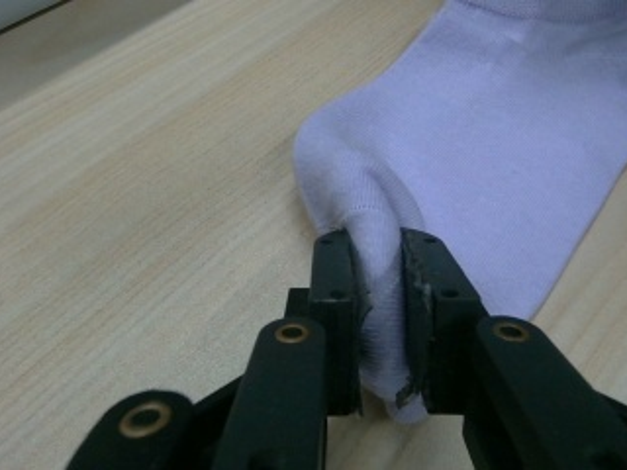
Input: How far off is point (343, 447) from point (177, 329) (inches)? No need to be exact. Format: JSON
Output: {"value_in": 2}
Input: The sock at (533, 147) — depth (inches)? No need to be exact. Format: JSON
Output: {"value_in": 5}
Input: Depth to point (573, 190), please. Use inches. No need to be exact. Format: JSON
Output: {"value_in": 5}
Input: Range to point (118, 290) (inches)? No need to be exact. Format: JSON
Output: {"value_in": 5}
